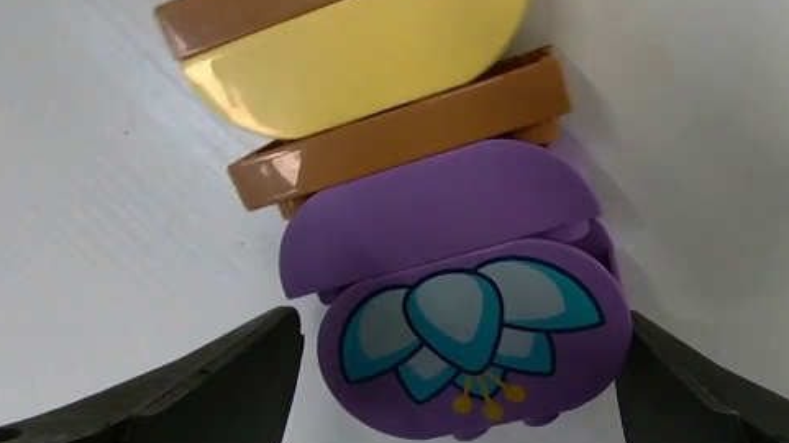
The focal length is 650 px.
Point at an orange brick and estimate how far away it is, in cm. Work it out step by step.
Position in the image: (415, 137)
Edges: (241, 196), (567, 88)
Size in the image = √((567 − 241)² + (196 − 88)²) = 343 px
True size ≈ 6.2 cm
Distance from the camera = focal length × true size ÷ size in the image = 650 × 6.2 ÷ 343 = 11.7 cm
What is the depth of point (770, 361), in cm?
15.3
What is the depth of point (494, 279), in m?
0.119
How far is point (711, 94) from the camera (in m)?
0.133
